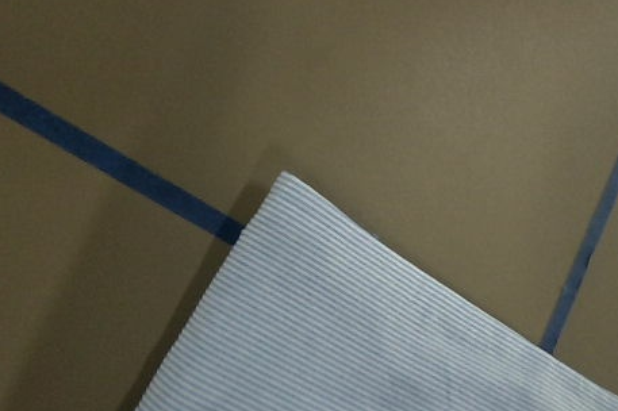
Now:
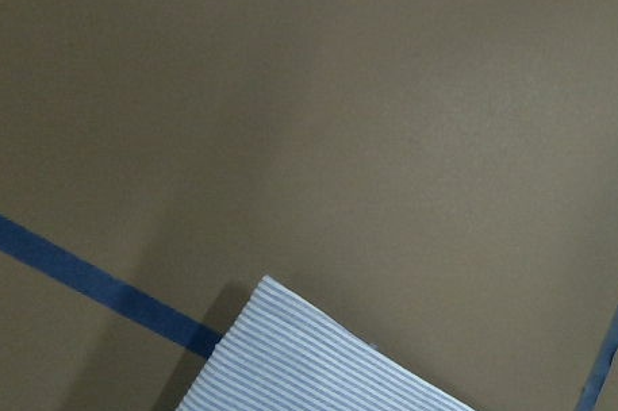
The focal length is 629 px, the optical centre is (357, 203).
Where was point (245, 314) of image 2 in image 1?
[266, 202]
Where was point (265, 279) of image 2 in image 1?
[283, 173]
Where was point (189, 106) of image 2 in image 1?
[214, 27]
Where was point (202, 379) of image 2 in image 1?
[230, 256]
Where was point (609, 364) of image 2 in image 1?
[584, 266]
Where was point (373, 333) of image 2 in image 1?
[375, 229]
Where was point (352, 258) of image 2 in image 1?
[355, 163]
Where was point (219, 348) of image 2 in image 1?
[245, 230]
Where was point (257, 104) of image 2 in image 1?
[271, 28]
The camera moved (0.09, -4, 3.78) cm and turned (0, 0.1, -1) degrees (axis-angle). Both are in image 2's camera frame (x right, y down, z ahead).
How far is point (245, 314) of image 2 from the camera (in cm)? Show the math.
Same point in image 1: (266, 202)
Lens distortion: small
With the camera's turn undone = (266, 202) rotated by (0, -0.1, 1) degrees = (265, 200)
Shift in y = 200 - 314 = -114 px
Pixels from centre = 200 - 203 = -3 px
Depth = (focal length * move down - pixels from centre * move ahead) / shift = (629 * (-4) - (-3) * 3.78) / (-114) = (-2516 - (-11.34)) / (-114) = -2504.66 / (-114) = 22.0 cm
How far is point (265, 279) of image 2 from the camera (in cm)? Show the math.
Same point in image 1: (283, 173)
Lens distortion: small
With the camera's turn undone = (283, 173) rotated by (0, -0.1, 1) degrees = (282, 172)
Shift in y = 172 - 279 = -107 px
Pixels from centre = 172 - 203 = -31 px
Depth = (focal length * move down - pixels from centre * move ahead) / shift = (629 * (-4) - (-31) * 3.78) / (-107) = (-2516 - (-117.18)) / (-107) = -2398.82 / (-107) = 22.4 cm
